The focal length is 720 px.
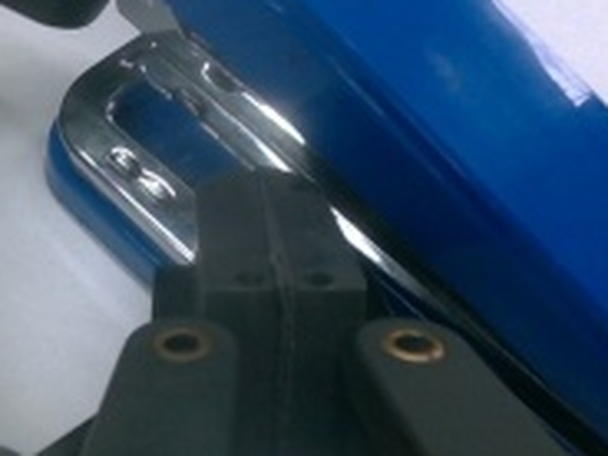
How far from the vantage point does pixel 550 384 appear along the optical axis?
0.084 metres

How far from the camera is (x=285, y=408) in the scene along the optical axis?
0.075 m

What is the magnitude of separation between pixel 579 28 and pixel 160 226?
109mm

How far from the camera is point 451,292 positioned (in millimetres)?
89

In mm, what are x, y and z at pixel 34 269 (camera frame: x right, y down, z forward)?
(-47, 7, 121)

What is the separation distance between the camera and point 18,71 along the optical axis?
146mm

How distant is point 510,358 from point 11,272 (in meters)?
0.081

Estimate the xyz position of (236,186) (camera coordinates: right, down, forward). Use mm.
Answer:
(-9, -5, 93)

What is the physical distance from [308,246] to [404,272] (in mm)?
17

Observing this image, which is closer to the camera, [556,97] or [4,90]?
[556,97]

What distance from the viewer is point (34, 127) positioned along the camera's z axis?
13.8 centimetres

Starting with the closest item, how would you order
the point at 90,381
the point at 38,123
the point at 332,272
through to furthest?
the point at 332,272 → the point at 90,381 → the point at 38,123

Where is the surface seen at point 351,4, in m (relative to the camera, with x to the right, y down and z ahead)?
(0.005, -0.026, 0.084)

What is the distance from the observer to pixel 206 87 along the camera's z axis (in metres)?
0.112

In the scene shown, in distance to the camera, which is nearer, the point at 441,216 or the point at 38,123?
the point at 441,216

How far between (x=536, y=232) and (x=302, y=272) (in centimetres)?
2.6

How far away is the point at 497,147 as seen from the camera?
0.083 metres

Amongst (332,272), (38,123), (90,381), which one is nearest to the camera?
(332,272)

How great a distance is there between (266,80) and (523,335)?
0.141 feet

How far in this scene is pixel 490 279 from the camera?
0.283 feet

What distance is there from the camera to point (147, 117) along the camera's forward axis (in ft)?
0.395

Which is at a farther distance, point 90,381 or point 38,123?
point 38,123

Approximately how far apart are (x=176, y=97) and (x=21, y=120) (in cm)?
4.3
